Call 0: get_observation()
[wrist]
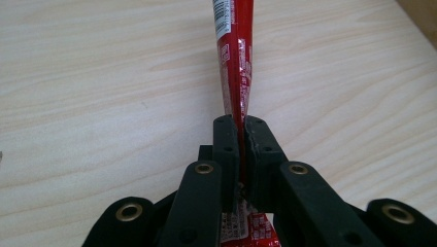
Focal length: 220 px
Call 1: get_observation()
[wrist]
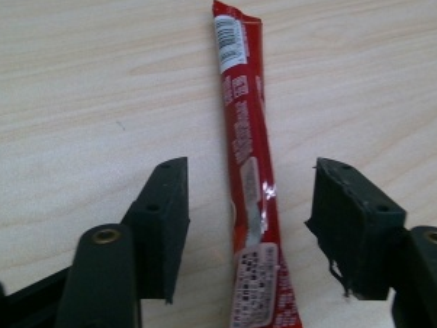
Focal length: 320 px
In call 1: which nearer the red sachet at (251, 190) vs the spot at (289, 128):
the red sachet at (251, 190)
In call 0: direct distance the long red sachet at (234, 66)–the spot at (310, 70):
8.6 centimetres
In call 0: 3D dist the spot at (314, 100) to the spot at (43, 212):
17.2 centimetres
